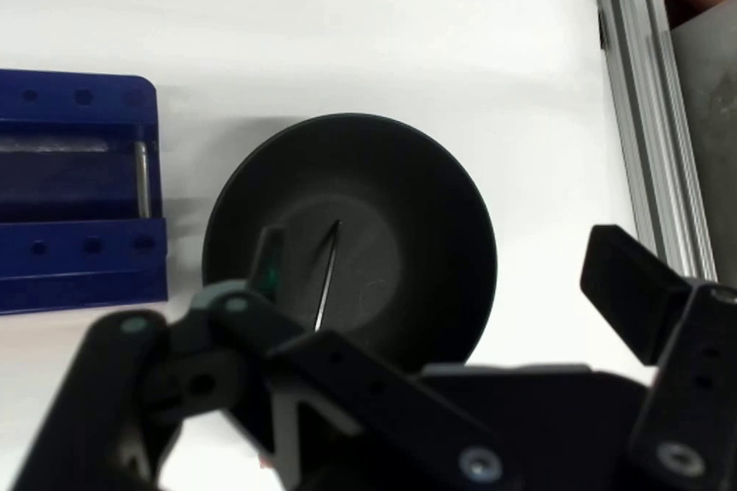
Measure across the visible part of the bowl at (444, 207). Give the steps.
Real size ≈ 17.6 cm
Edge pixels: (232, 173), (496, 285)
Apparent size = √((496 − 232)² + (285 − 173)²) = 287 px
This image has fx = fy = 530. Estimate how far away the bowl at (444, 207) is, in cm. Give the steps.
Distance from the camera = focal length × real size / apparent size = 530 × 17.6 / 287 = 32.5 cm
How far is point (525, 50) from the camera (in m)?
0.445
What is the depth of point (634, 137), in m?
0.447
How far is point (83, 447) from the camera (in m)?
0.075
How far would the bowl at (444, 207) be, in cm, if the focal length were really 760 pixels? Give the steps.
Distance from the camera = focal length × real size / apparent size = 760 × 17.6 / 287 = 46.6 cm
